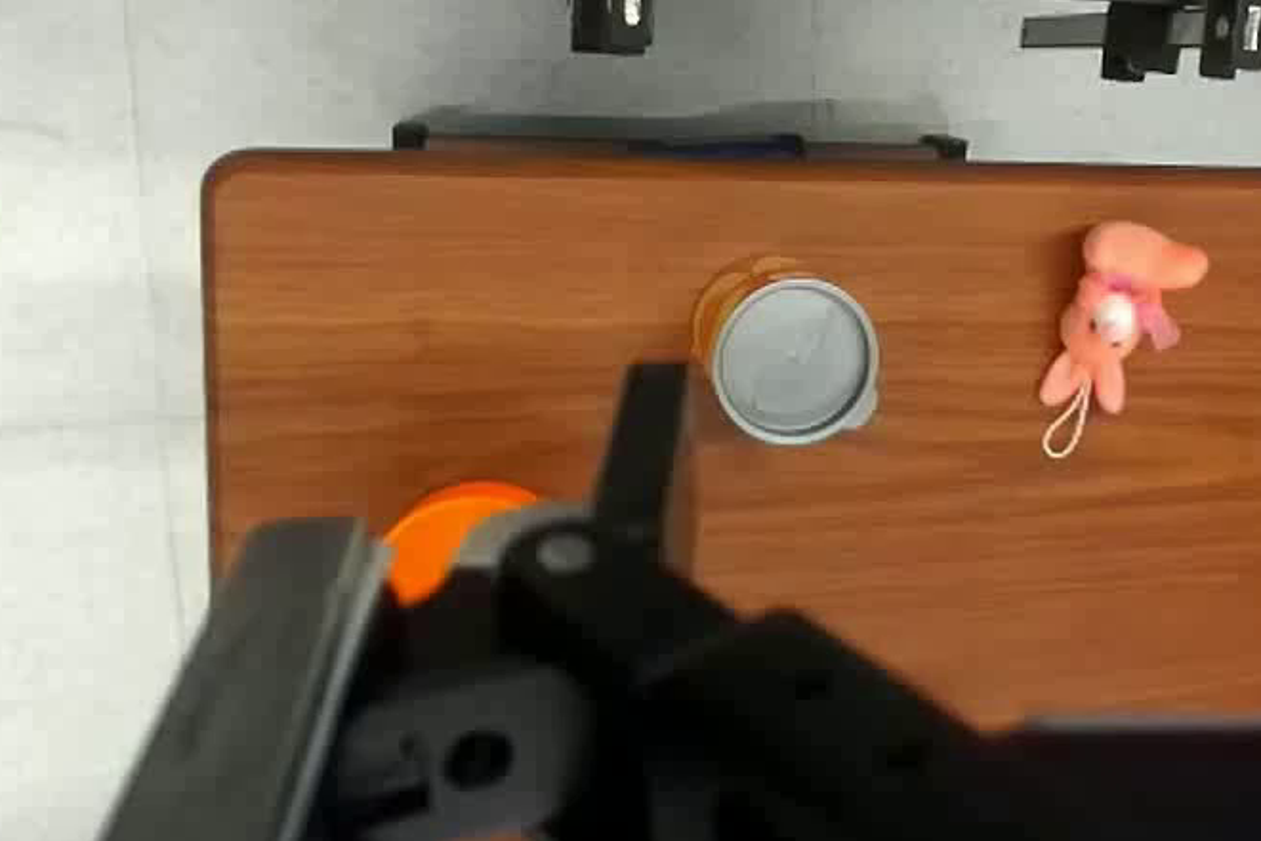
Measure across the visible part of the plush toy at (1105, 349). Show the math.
Actual size ≈ 10.9 cm
Edge pixels: (1061, 456), (1155, 231)
Apparent size = √((1155 - 1061)² + (456 - 231)²) = 244 px
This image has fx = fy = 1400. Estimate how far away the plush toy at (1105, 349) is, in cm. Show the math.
Depth = focal length × actual size / apparent size = 1400 × 10.9 / 244 = 62.5 cm
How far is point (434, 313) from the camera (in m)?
0.548
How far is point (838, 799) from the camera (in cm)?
8.2
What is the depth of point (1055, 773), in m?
0.086
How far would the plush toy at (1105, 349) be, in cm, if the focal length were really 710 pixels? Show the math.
Depth = focal length × actual size / apparent size = 710 × 10.9 / 244 = 31.7 cm
